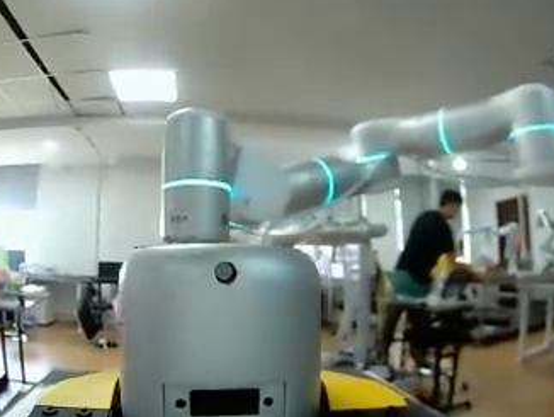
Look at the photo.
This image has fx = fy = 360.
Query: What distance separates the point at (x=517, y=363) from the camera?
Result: 2.54 m
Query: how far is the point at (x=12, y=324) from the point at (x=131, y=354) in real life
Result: 3.99 m
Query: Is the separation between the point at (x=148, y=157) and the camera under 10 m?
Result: Yes
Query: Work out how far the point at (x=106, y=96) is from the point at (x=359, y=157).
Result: 3.29 m
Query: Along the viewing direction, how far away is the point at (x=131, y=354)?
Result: 0.07 m
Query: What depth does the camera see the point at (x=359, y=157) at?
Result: 0.74 m
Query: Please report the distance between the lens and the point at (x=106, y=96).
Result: 3.23 m
